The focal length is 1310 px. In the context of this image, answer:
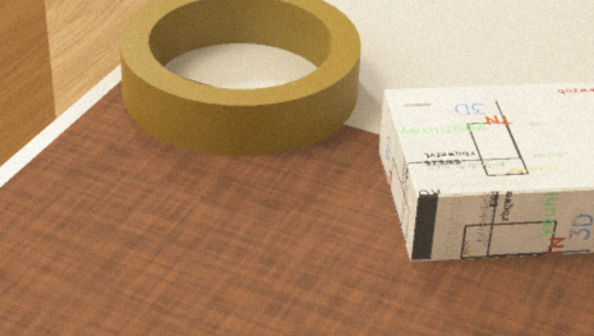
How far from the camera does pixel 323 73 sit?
20.62 inches

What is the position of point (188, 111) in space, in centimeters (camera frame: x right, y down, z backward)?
(-4.2, -2.2, -50.9)

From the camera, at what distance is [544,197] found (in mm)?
456

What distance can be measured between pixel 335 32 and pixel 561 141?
0.12m

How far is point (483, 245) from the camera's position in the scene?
0.47 meters

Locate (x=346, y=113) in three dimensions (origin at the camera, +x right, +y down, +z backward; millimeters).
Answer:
(20, -22, -538)

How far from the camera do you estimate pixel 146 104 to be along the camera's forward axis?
0.52 metres

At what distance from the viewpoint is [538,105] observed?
0.50 m

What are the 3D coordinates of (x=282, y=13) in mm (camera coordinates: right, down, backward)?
(-6, -67, -574)

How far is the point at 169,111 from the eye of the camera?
1.685 ft

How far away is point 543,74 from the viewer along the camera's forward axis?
57.5 cm

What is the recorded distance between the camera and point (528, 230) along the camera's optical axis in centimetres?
46.4

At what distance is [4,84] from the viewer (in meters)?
1.14
